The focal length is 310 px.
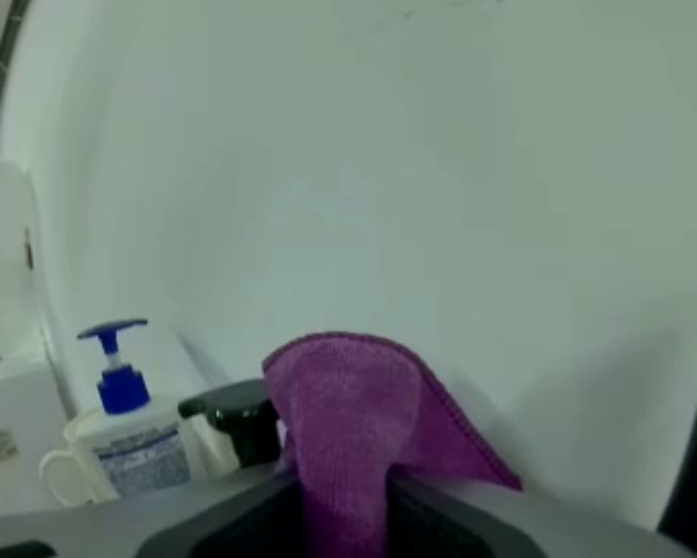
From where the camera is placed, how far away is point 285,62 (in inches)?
5.06

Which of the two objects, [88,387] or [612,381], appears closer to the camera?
[612,381]

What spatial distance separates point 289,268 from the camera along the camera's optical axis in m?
0.14

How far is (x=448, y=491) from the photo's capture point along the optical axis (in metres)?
0.07

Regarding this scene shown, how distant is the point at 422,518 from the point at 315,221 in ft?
0.37

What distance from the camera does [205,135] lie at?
0.16 metres

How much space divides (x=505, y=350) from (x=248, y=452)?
4.48 inches

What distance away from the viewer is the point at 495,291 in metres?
0.10

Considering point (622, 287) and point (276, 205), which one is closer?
point (622, 287)

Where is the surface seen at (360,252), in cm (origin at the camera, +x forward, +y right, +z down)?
(12.0, 0.5, -1.0)

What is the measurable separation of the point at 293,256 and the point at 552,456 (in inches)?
5.23

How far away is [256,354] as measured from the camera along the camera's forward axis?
160 millimetres

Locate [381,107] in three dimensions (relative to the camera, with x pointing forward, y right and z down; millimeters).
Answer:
(109, 12, -65)

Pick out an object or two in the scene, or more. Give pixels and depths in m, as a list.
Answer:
- cloth (342, 544): 0.073 m
- black fixture (227, 417): 0.109 m
- soap dispenser (123, 430): 0.148 m

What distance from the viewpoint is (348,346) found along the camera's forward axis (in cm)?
10.6

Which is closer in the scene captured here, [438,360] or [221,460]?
[438,360]

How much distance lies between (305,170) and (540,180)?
9.0cm

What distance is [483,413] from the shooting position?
101 mm
